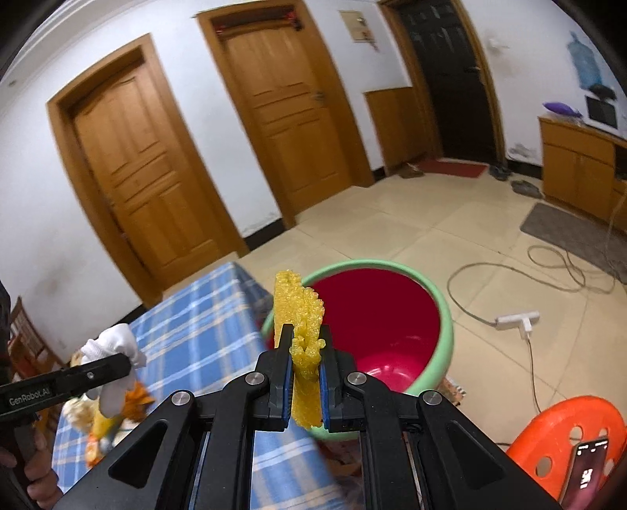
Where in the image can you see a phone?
[588, 471]

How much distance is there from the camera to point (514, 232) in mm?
962

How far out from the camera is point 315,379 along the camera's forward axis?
3.77 inches

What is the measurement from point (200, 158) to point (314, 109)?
1124 mm

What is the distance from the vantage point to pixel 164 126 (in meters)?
1.383

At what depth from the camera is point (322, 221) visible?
1.890 metres

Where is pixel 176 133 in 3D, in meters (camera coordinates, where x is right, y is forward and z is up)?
(-0.913, 1.310, 0.938)

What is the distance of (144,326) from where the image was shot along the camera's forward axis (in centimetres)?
40.2

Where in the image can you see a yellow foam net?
[299, 314]

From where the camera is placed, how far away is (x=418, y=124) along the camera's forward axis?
209.4cm

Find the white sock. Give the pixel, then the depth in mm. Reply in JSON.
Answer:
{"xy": [117, 348], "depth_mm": 133}

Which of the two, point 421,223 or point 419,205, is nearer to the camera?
point 421,223

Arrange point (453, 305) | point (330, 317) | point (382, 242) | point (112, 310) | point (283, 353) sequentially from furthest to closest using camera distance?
point (112, 310), point (382, 242), point (453, 305), point (330, 317), point (283, 353)

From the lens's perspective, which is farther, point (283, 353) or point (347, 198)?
point (347, 198)

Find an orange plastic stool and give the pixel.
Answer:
(568,439)

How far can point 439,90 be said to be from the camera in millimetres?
1755

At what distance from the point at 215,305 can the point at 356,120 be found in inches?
83.51

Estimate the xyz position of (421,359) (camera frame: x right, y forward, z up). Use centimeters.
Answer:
(20.1, 37.7, -16.2)

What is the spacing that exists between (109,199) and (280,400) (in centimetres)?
220.9

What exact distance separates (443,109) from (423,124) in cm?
30.4

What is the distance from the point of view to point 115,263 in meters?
1.407
